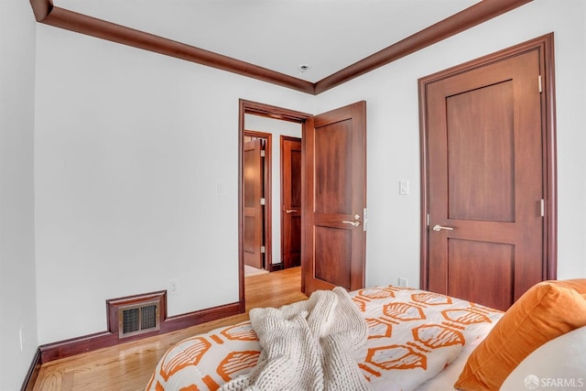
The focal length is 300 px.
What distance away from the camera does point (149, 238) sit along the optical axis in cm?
246

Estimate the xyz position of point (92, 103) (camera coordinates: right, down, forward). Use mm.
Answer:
(-1499, -686, 2227)

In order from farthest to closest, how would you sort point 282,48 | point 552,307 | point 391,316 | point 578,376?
point 282,48 → point 391,316 → point 552,307 → point 578,376

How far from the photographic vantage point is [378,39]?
247 centimetres

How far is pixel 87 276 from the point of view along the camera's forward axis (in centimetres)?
221

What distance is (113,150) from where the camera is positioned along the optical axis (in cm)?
230

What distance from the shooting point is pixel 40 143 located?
2.04 metres

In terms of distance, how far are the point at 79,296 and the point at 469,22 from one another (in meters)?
3.43

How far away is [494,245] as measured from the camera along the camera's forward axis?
6.62ft

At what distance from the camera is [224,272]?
2857 mm

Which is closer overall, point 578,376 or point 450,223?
point 578,376

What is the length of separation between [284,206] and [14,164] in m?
3.48

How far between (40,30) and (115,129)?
2.53ft

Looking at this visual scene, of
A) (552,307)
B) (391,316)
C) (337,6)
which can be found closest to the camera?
(552,307)

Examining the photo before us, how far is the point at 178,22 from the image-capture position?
222 centimetres

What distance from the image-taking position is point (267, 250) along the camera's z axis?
4672 millimetres

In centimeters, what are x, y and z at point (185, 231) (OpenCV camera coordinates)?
(-95, 32, 263)

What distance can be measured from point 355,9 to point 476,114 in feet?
3.69

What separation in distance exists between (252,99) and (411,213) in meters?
1.89

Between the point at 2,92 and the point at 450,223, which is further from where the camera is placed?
the point at 450,223

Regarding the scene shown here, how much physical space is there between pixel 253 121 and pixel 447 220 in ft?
10.4

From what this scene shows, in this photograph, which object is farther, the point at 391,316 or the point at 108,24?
the point at 108,24

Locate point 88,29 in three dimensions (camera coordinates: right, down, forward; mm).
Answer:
(-1500, -1215, 2178)
